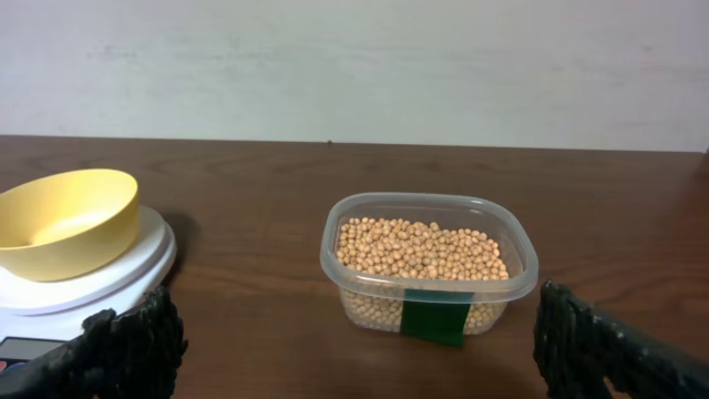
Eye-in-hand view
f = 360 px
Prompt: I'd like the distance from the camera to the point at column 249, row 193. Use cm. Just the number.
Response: 48.3

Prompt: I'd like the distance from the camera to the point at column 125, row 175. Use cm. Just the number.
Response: 34.0

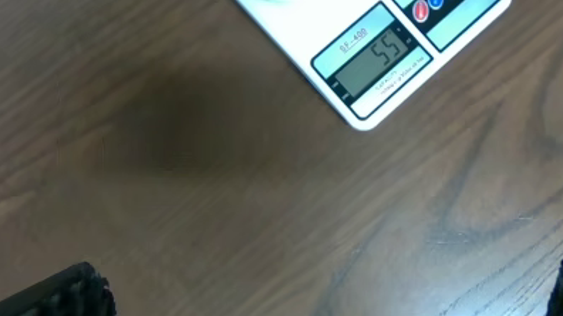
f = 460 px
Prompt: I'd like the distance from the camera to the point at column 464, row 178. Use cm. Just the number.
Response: 30.9

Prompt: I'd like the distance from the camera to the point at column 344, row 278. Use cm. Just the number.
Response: 31.0

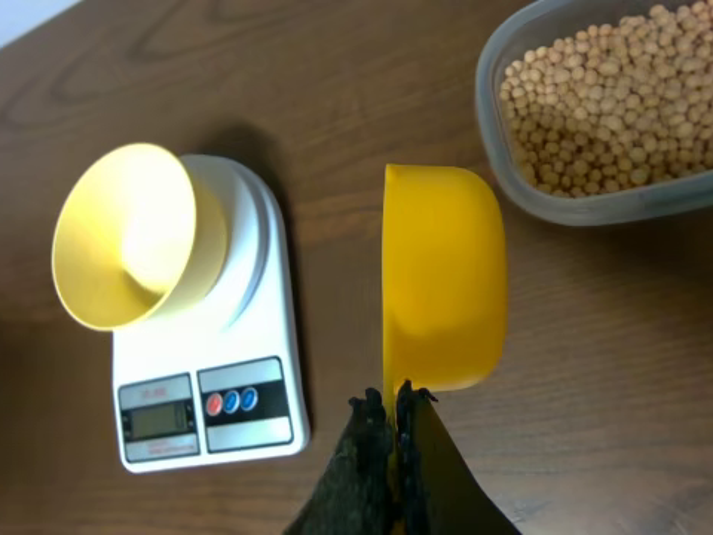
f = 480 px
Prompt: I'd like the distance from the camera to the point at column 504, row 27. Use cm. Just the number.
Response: 23.8

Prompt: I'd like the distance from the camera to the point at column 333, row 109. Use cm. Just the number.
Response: 36.1

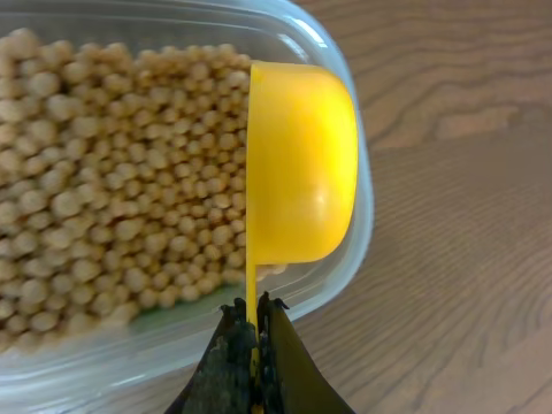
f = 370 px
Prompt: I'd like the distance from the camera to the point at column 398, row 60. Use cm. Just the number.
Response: 28.1

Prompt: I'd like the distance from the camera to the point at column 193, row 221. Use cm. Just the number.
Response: 13.8

